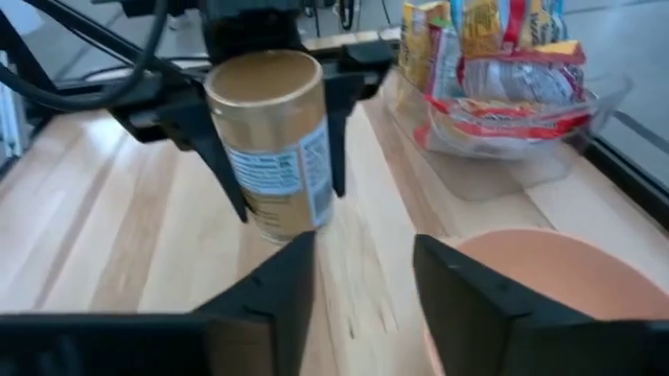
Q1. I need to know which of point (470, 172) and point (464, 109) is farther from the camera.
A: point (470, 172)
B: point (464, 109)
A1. A: point (470, 172)

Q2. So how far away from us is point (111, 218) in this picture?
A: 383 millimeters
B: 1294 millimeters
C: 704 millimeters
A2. A: 383 millimeters

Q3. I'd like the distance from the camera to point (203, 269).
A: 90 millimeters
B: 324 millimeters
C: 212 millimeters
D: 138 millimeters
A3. B: 324 millimeters

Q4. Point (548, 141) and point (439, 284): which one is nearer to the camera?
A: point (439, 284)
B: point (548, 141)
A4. A: point (439, 284)

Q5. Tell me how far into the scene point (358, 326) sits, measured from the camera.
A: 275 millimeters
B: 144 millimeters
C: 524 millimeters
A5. A: 275 millimeters

